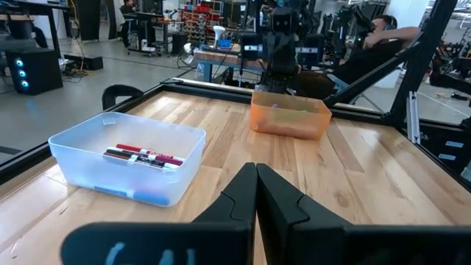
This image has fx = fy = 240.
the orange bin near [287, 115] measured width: 18.0 cm
